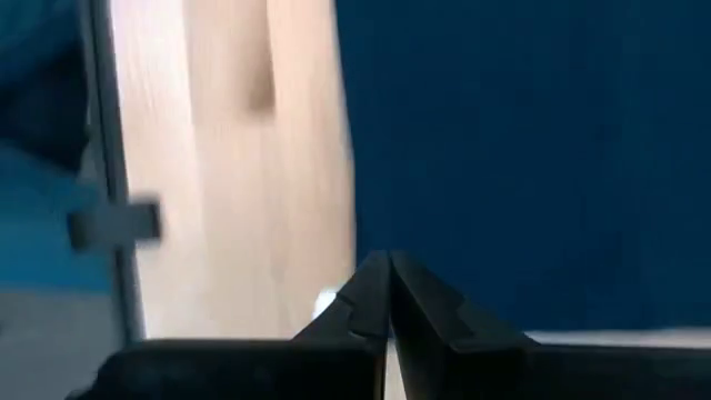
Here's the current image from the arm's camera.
**Depth estimate for point (299, 249), please. In inches, please.**
7.1 in

**Depth estimate for point (584, 42), please. In inches, please.**
6.0 in

**Depth estimate for point (259, 111), please. In inches, please.**
7.1 in

**Depth estimate for point (501, 253), please. In inches, please.**
6.4 in

**Depth estimate for point (232, 233), please. In inches, please.**
7.4 in

**Depth estimate for point (534, 295), please. In inches, please.**
6.3 in

**What's the distance from my viewpoint to point (667, 156) (inches)?**
5.9 in

